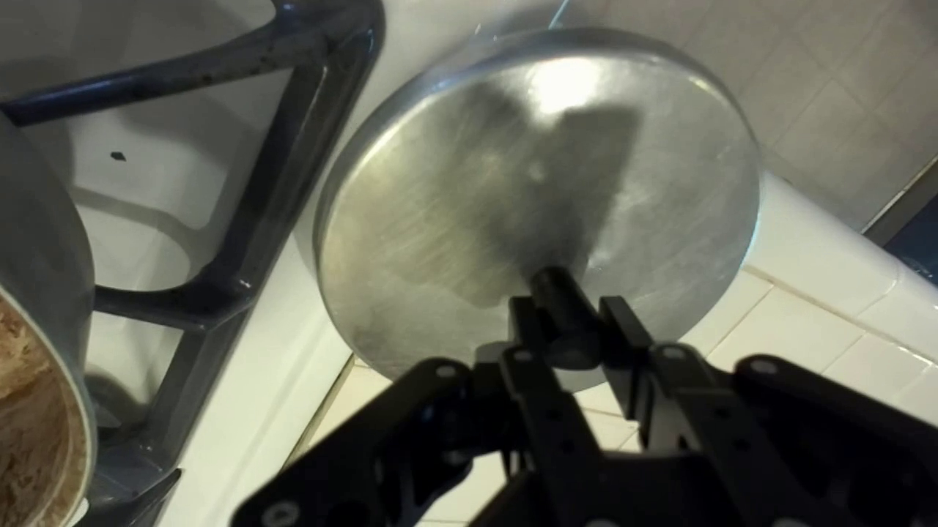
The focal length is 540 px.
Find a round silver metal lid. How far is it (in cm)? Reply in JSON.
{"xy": [558, 152], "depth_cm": 15.8}
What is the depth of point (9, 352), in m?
0.162
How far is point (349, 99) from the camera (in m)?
0.172
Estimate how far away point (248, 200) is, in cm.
19.1
